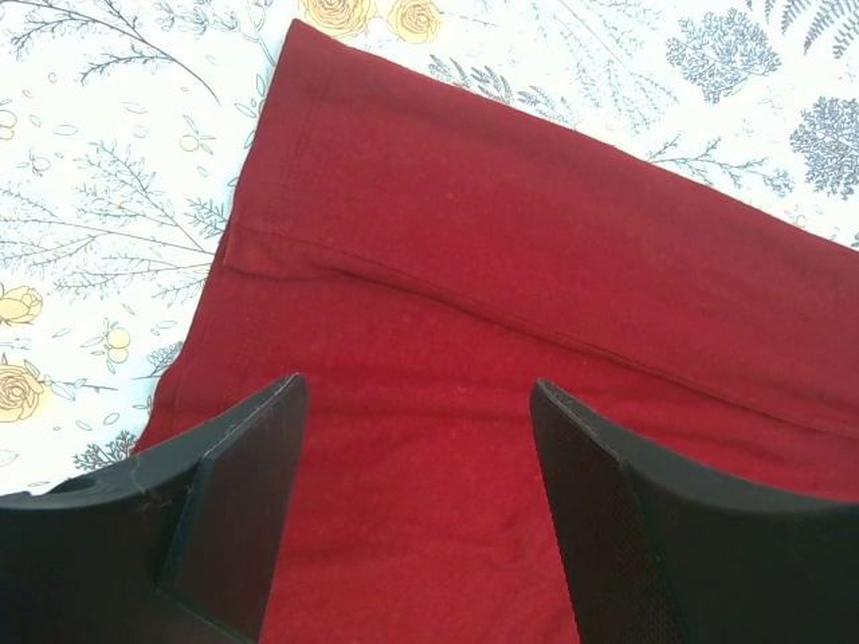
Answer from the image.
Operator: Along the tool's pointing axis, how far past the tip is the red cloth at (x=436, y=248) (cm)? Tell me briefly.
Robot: Something like 11.4cm.
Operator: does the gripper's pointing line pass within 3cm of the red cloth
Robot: No
